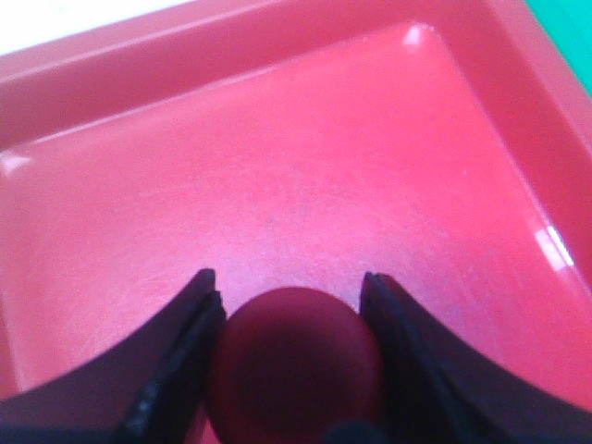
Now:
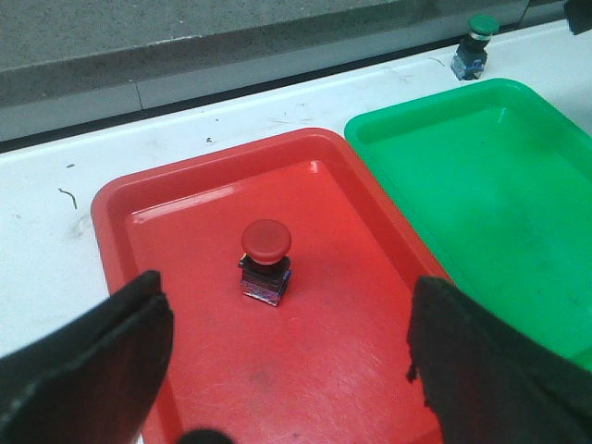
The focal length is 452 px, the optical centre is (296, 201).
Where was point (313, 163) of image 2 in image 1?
[413, 30]
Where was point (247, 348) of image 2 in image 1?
out of view
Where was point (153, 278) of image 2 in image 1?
on the gripper
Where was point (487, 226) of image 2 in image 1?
out of view
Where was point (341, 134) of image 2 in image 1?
out of view
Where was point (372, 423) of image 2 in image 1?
out of view
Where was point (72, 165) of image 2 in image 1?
out of view
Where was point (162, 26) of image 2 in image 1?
out of view
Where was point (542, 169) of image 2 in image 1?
out of view
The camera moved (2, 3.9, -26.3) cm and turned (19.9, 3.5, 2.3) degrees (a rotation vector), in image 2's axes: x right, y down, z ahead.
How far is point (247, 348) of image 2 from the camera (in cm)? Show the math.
Same point in image 1: out of view, so can't triangulate
Estimated depth ≈ 36.3 cm
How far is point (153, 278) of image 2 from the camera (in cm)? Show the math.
Same point in image 1: it moves with the camera, so can't triangulate
Estimated depth ≈ 9.8 cm
